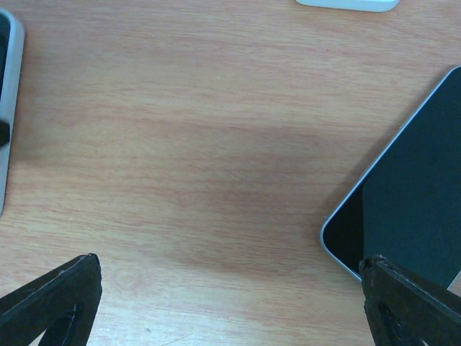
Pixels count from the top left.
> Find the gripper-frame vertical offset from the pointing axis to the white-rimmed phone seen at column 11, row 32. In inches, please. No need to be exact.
Moving 3 in up aligns it.
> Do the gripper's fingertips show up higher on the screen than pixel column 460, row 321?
Yes.
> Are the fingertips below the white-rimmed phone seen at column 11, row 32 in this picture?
Yes.
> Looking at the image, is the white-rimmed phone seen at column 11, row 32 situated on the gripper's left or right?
The white-rimmed phone seen at column 11, row 32? left.
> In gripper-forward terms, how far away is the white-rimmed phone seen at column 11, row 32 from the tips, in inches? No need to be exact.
6 in in the pointing direction.
